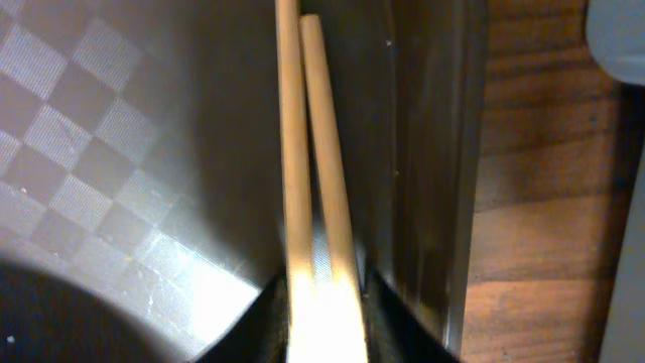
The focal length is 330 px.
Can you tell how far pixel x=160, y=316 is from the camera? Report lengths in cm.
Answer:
The depth is 9.9 centimetres.
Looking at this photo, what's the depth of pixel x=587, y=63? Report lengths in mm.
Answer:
It's about 80 millimetres away.
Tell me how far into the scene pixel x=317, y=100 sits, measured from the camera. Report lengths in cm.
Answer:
7.6 centimetres, roughly.
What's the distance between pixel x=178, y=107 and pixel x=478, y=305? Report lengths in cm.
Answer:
Roughly 10.5 centimetres in a straight line.
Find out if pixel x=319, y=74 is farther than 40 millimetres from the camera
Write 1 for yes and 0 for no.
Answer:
1
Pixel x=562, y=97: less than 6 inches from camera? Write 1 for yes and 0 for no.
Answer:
1
